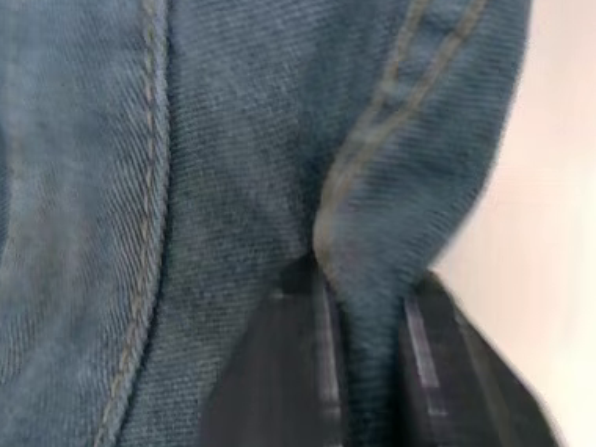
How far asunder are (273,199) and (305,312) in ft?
0.072

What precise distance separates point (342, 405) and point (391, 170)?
34mm

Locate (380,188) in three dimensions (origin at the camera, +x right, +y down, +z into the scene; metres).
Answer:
(0.011, -0.005, 0.083)

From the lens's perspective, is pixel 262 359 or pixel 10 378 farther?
pixel 10 378

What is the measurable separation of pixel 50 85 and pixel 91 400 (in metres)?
0.055

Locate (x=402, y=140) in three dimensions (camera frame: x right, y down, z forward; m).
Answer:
(0.014, -0.011, 0.084)

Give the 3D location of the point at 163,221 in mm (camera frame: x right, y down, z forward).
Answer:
(-21, 0, 97)

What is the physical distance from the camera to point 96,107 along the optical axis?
102 millimetres

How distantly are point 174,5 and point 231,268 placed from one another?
4.2 cm

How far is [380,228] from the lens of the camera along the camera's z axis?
8.1cm

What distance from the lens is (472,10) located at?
0.088 m

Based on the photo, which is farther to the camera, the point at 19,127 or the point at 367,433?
the point at 19,127

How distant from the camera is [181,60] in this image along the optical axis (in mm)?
95

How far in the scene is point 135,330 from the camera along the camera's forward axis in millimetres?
96

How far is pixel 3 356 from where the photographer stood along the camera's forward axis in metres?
0.109

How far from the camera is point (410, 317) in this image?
0.240ft

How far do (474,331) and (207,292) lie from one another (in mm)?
41

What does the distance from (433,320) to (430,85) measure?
0.033m

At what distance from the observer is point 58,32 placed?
0.110 m

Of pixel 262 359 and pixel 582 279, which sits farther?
pixel 582 279

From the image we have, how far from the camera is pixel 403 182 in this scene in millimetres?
84
